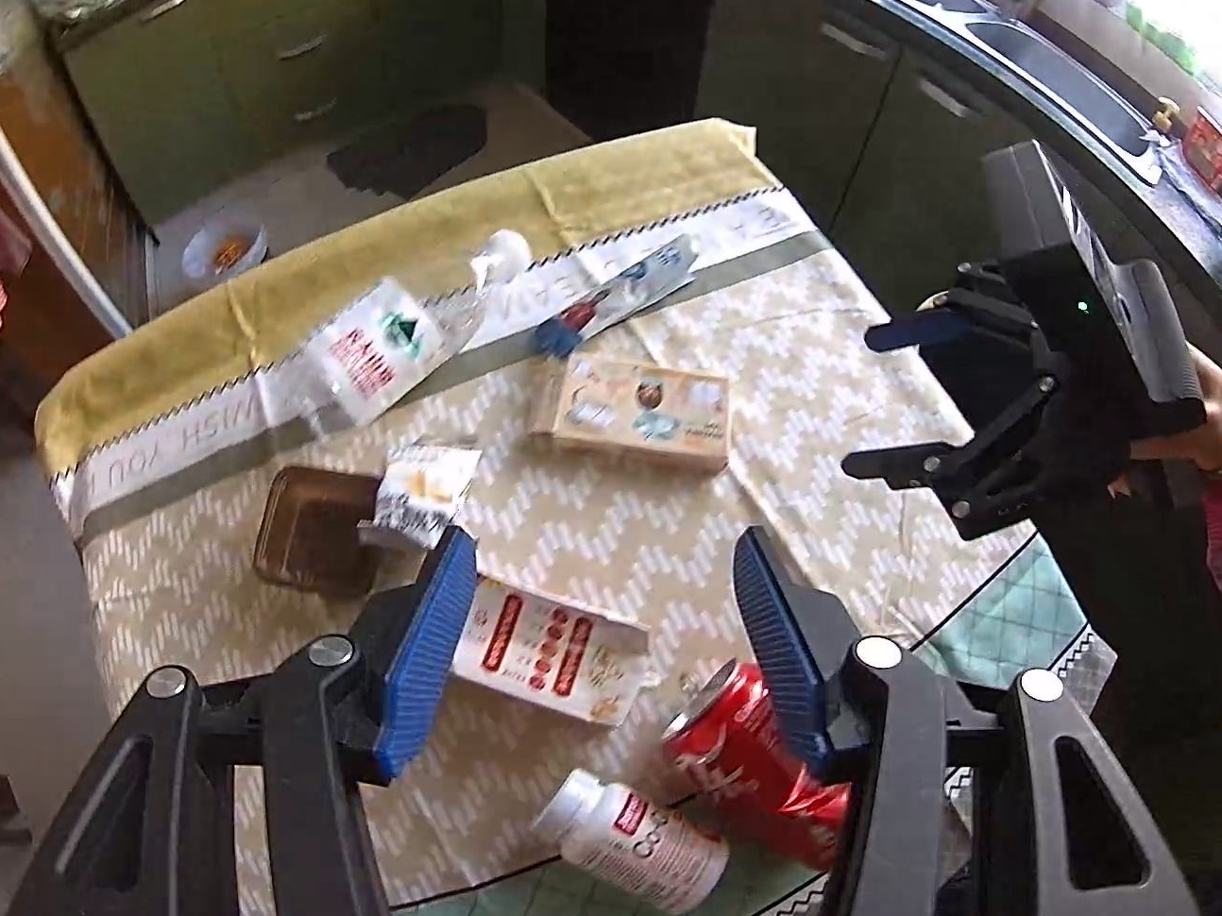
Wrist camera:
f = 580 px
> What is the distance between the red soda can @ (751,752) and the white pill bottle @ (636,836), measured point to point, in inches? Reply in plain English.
As the crow flies, the red soda can @ (751,752) to the white pill bottle @ (636,836) is 2.4 inches.
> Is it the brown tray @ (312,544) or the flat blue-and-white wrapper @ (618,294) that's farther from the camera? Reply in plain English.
Of the brown tray @ (312,544) and the flat blue-and-white wrapper @ (618,294), the more remote from the camera is the flat blue-and-white wrapper.
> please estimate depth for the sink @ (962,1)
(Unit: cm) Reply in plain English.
From the lens, the sink @ (962,1) is about 78.3 centimetres away.
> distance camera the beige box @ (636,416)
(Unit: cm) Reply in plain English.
The camera sees the beige box @ (636,416) at a depth of 33.5 centimetres.
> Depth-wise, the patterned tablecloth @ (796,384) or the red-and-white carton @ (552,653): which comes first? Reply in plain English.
Of the patterned tablecloth @ (796,384) and the red-and-white carton @ (552,653), the shallower in depth is the red-and-white carton.
